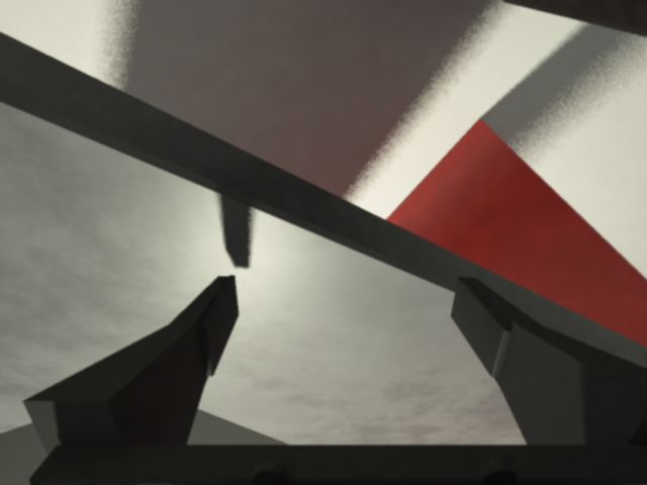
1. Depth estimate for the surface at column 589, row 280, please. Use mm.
About 477 millimetres
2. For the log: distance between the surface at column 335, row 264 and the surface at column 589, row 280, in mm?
About 550 millimetres
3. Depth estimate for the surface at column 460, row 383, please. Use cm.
About 19.8 centimetres
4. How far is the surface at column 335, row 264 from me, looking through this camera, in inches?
About 4.6 inches
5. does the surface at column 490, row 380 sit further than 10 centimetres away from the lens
Yes
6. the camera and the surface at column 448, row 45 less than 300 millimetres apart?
No
